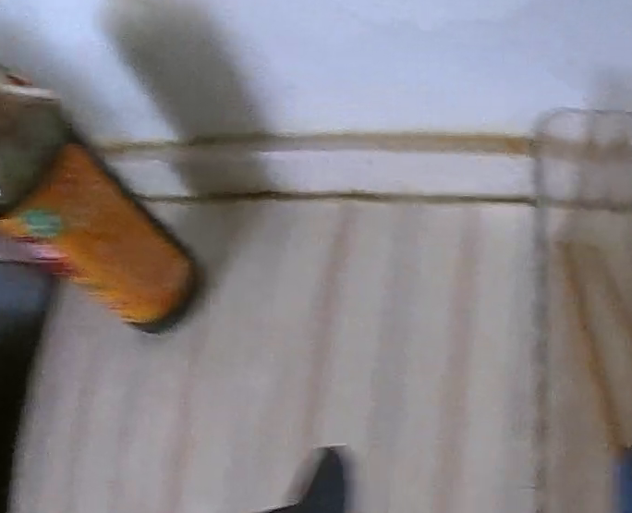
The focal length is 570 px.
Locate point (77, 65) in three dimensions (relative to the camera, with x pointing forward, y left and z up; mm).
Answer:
(312, 152, 115)

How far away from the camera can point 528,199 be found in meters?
0.322

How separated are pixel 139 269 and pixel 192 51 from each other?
118 mm

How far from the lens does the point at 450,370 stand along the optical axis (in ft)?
0.967

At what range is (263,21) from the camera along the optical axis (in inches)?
10.28

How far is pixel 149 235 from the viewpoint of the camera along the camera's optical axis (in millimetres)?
303

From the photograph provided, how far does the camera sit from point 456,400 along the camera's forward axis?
0.286 metres

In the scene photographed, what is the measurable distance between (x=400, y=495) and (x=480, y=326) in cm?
10.3

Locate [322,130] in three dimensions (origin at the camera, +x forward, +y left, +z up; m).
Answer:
(0.332, -0.001, 0.074)

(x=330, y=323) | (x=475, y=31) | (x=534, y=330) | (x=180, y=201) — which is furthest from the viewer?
(x=180, y=201)

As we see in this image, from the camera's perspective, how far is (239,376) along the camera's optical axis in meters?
0.329

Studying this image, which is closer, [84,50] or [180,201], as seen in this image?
[84,50]

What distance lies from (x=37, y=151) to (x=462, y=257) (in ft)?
0.777

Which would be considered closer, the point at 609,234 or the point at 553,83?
the point at 553,83

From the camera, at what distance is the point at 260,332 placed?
0.338 meters

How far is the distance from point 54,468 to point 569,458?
0.326 meters

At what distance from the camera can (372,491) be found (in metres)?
0.277

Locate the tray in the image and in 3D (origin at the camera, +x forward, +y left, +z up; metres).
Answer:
[569,126], at (0.272, -0.130, 0.072)
